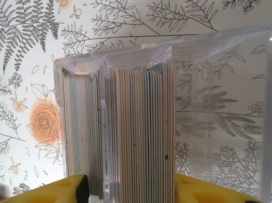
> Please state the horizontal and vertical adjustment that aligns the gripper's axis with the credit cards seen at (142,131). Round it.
1 centimetre right / 3 centimetres up
